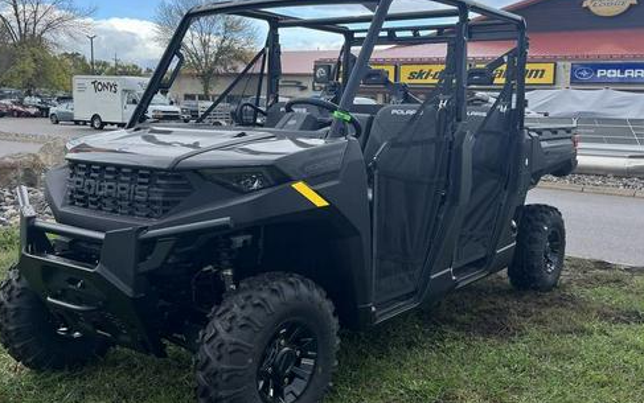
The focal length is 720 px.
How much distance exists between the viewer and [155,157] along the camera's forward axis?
3.18 meters

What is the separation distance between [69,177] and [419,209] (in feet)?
6.14

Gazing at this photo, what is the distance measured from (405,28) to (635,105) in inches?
550

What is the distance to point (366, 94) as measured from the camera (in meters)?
4.32

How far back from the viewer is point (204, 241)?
3205mm

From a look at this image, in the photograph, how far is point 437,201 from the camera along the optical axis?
417 centimetres

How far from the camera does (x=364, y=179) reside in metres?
3.53

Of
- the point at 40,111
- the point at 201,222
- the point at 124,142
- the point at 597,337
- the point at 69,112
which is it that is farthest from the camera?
the point at 40,111

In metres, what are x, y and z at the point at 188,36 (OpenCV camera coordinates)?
(-0.91, -1.12, 4.89)

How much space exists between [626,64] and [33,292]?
28.7 m

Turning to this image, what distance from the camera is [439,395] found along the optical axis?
12.4 feet

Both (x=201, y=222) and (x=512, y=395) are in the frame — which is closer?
(x=201, y=222)

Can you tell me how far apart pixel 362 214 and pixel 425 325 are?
1655mm

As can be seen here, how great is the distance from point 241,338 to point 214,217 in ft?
1.72

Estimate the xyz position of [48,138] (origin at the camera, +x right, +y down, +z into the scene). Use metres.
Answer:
(-9.52, -2.21, 25.19)

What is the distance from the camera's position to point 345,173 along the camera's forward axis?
11.2 feet

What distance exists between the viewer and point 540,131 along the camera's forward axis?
5.89 m

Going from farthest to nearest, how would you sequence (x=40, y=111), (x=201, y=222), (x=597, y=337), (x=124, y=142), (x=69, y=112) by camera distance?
(x=40, y=111), (x=69, y=112), (x=597, y=337), (x=124, y=142), (x=201, y=222)

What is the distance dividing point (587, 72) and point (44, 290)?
28.8 m

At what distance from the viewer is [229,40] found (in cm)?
1689

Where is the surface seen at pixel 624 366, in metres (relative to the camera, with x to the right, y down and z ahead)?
(1.78, 0.97, 4.19)

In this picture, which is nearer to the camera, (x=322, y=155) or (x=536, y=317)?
(x=322, y=155)

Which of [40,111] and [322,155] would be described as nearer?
[322,155]
